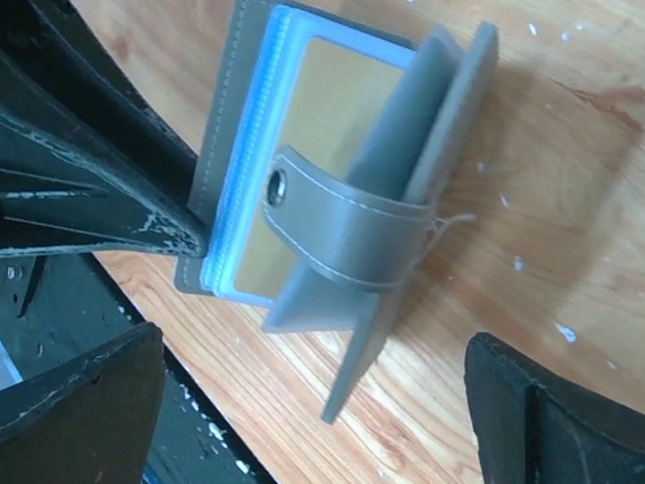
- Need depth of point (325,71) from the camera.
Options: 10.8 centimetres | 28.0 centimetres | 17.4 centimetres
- 17.4 centimetres
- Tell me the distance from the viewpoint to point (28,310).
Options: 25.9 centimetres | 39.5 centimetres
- 39.5 centimetres
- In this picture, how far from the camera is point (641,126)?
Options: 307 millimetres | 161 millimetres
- 161 millimetres
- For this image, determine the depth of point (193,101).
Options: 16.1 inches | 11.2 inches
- 11.2 inches
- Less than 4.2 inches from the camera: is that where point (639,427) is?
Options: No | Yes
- Yes
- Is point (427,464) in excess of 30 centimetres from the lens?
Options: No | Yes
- No
